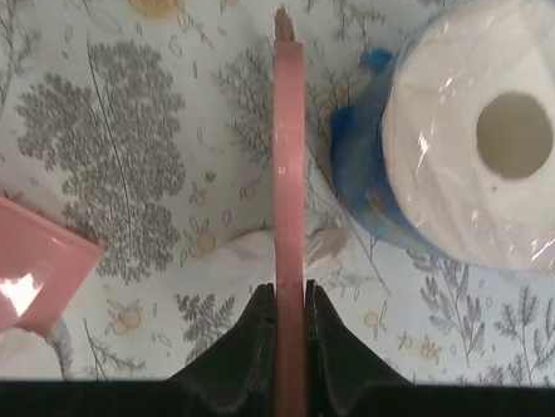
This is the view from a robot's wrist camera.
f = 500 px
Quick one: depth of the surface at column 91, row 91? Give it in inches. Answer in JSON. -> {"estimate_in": 10.8}
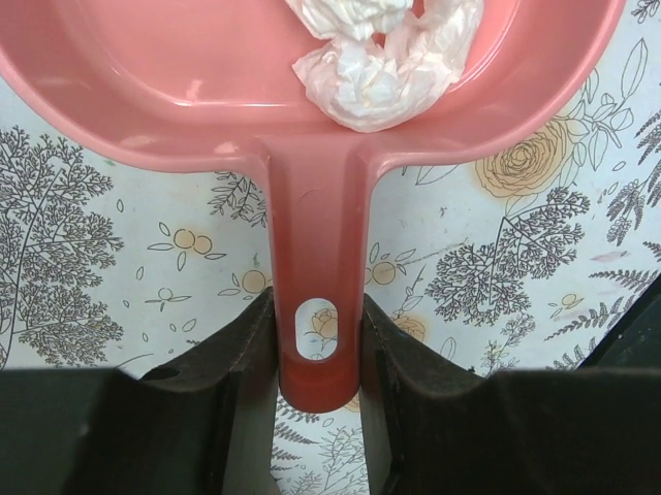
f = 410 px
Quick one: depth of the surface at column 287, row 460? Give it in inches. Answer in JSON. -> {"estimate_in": 10.2}
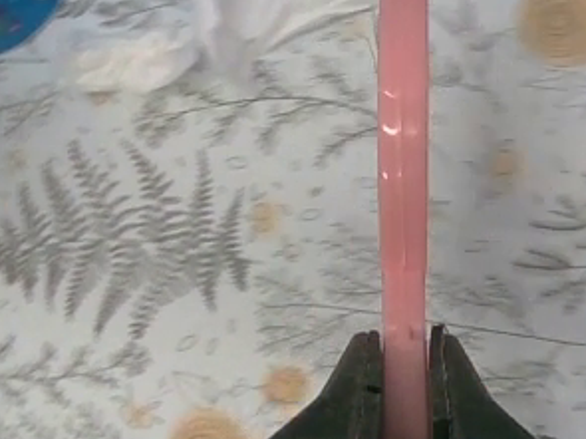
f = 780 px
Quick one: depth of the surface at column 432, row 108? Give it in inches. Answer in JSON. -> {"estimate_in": 13.7}
